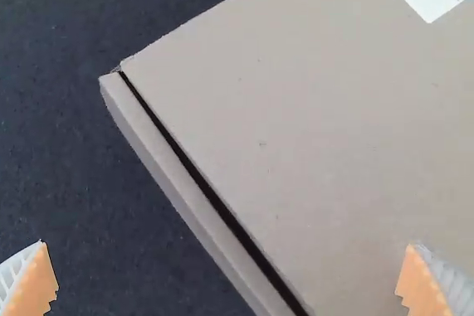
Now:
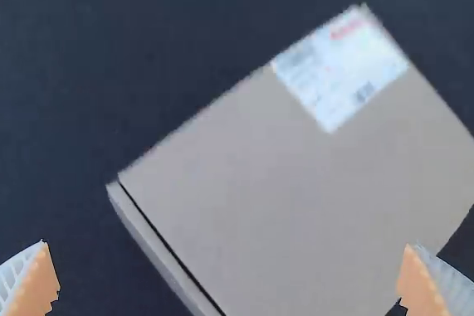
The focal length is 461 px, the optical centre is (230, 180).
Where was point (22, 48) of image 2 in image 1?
out of view
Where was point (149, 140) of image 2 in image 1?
[161, 26]
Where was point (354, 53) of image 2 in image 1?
out of view
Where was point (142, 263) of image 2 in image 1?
[144, 185]
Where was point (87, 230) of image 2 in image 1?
[74, 141]
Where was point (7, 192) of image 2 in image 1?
out of view
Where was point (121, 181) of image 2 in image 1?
[121, 67]
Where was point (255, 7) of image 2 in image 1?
out of view
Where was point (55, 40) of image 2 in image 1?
out of view
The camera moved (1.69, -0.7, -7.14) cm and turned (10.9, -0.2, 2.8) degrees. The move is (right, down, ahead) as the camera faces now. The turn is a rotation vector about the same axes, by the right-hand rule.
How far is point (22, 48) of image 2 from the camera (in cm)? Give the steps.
Same point in image 1: out of view, so can't triangulate
Depth ≈ 30.2 cm
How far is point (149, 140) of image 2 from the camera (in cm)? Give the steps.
Same point in image 1: (161, 26)
Lens distortion: too large to triangulate
Depth ≈ 30.4 cm
